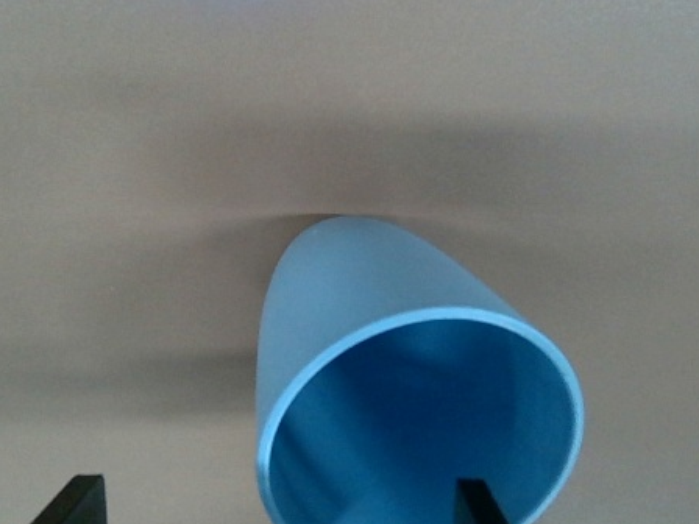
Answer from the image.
Question: distance from camera to point (635, 442), in cm?
Answer: Roughly 29.6 cm

Question: So how far away from us is point (425, 378) in this picture, in cm?
Answer: Roughly 21.2 cm

Question: Depth reading at point (153, 368), in cm?
Answer: Roughly 23.3 cm

Question: Point (459, 133) is it farther from camera than point (289, 346)?
Answer: Yes

Question: I need to know if point (560, 234) is closer than 40 cm to the camera.
Answer: Yes

Question: What's the depth of point (387, 167) in this frame, in cm?
Answer: Roughly 22.0 cm

